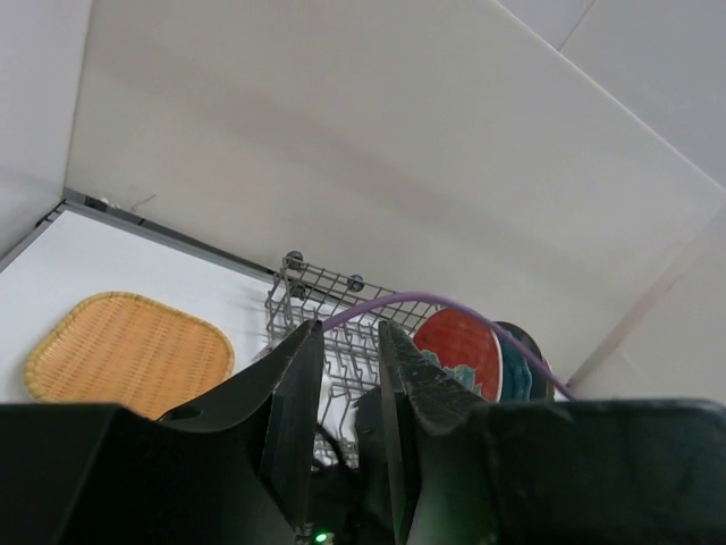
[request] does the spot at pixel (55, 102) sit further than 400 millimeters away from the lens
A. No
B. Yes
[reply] B
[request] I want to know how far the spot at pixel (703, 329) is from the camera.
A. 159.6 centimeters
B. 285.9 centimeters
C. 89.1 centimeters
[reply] C
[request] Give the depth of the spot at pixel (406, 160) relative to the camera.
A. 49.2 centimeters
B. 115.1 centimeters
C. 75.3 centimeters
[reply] C
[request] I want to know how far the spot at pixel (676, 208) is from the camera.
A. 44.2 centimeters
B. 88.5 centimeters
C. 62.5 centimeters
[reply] B
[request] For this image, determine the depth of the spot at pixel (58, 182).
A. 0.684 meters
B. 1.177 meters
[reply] A
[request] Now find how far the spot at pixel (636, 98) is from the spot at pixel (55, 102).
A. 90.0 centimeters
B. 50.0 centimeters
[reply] A
